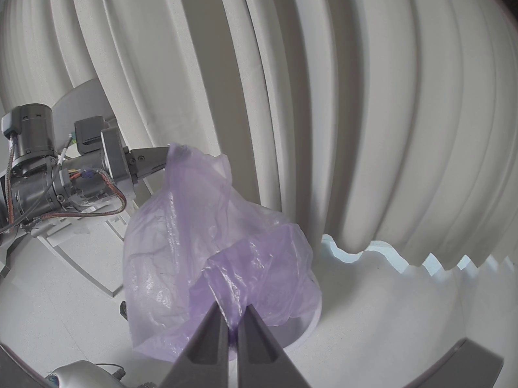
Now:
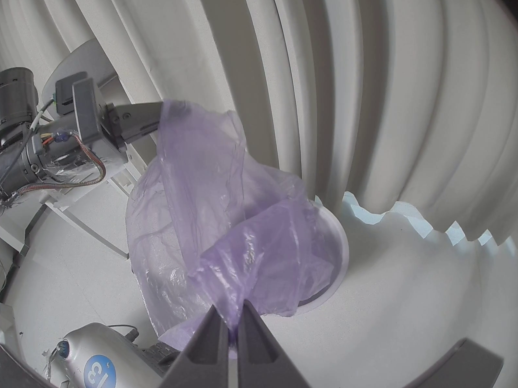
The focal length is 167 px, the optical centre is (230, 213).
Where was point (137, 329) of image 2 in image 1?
[124, 368]
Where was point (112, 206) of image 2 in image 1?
[98, 241]
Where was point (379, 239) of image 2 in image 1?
[356, 278]
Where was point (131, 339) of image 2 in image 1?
[118, 378]
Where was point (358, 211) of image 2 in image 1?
[336, 251]
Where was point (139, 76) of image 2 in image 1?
[136, 124]
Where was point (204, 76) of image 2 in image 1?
[195, 132]
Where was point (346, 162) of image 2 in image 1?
[321, 214]
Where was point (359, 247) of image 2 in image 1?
[338, 286]
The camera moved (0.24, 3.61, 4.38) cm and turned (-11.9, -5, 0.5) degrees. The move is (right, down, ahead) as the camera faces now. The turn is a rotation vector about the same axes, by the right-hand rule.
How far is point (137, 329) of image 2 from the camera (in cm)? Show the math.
Match in image 1: (124, 368)
Lens distortion: too large to triangulate
Depth ~ 47.1 cm
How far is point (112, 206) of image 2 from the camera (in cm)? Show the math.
Match in image 1: (98, 241)
Lens distortion: too large to triangulate
Depth ~ 103.7 cm
